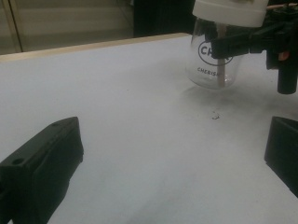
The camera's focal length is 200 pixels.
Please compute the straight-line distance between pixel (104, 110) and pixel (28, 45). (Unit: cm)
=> 139.2 cm
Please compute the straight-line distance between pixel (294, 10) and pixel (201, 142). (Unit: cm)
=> 18.1 cm
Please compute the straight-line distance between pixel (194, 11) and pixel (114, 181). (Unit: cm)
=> 21.2 cm
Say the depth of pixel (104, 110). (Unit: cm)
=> 25.4 cm
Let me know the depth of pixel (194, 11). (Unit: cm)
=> 24.3 cm
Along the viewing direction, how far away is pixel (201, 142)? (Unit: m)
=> 0.219 m
